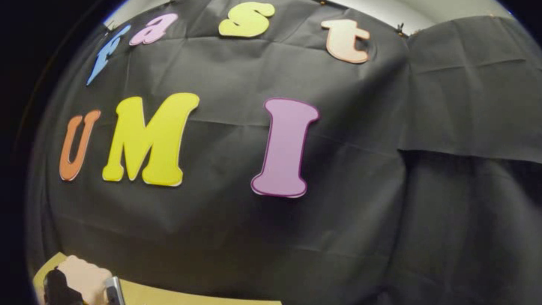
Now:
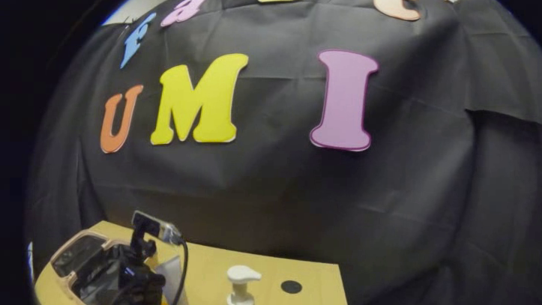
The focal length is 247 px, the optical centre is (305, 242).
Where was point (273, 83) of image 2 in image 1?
[220, 128]
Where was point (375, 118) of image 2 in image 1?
[312, 164]
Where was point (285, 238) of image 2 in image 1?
[229, 280]
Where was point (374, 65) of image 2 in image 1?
[315, 114]
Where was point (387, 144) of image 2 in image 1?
[323, 188]
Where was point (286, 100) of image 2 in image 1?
[232, 146]
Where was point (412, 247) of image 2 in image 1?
[349, 281]
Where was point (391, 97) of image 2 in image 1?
[328, 144]
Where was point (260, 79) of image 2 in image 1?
[209, 123]
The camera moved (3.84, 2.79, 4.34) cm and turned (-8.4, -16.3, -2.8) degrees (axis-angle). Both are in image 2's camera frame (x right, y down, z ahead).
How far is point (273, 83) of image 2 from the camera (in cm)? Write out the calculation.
Match in image 1: (220, 128)
Lens distortion: too large to triangulate
Depth ≈ 54.5 cm
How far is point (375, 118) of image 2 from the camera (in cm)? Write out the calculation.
Match in image 1: (312, 164)
Lens distortion: too large to triangulate
Depth ≈ 58.5 cm
